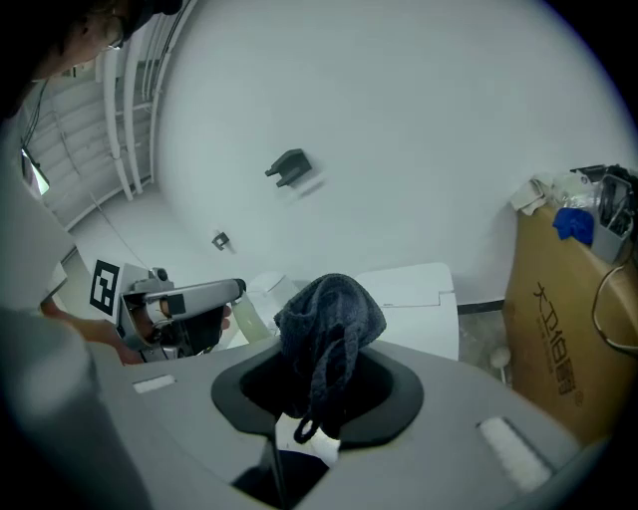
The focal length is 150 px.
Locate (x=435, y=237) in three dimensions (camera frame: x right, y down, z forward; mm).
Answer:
(479, -91, 521)

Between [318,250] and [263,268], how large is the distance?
71.0cm

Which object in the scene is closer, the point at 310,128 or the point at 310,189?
the point at 310,128

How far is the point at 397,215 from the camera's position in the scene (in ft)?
1.805

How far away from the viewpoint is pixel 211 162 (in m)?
0.798

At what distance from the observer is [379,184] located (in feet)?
1.671

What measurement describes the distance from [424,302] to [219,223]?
157.5 cm

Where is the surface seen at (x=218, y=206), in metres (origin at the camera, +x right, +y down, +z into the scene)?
(-0.834, -0.444, 1.076)

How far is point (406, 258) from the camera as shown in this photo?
0.650 metres

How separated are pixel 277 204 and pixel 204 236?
1459 millimetres

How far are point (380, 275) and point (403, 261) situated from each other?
16.7 cm

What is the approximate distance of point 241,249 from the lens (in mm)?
1327

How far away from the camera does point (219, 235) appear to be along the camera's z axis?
129.7 centimetres

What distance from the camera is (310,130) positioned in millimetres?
480

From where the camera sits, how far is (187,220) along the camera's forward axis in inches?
63.61

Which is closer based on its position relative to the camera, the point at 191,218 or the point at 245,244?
the point at 245,244

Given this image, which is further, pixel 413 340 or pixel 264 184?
pixel 264 184
